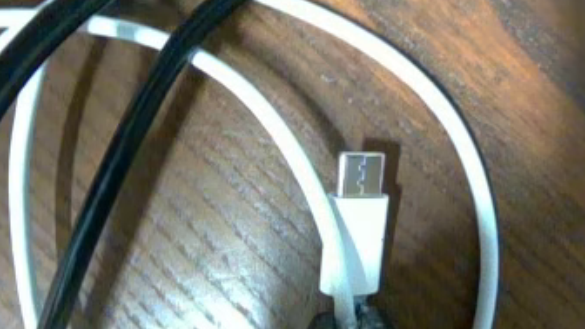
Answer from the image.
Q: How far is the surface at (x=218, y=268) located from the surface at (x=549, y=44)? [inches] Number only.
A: 2.7
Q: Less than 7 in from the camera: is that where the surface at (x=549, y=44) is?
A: Yep
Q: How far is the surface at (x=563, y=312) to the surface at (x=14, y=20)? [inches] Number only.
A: 4.2
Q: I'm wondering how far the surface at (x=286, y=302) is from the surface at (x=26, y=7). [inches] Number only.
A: 2.8
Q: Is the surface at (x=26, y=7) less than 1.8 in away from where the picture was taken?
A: Nope
